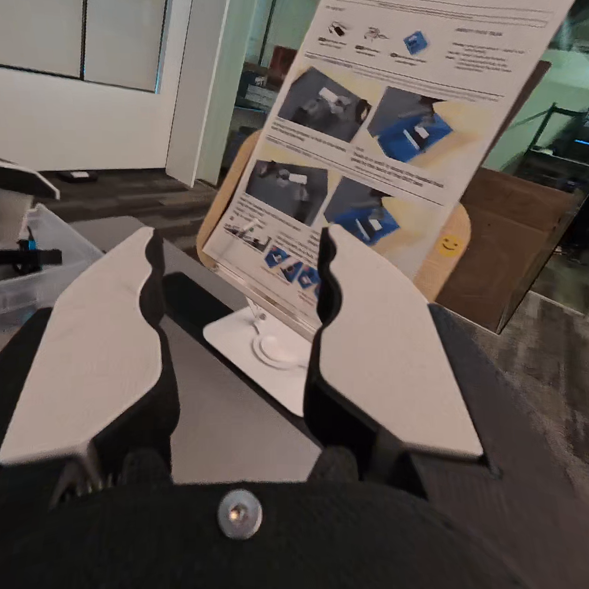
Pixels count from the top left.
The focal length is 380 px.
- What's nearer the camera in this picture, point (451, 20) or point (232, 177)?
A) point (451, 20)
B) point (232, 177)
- A) point (451, 20)
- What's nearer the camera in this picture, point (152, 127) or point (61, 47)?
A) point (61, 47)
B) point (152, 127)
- A) point (61, 47)
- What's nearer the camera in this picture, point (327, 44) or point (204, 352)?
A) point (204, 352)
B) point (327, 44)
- B) point (327, 44)
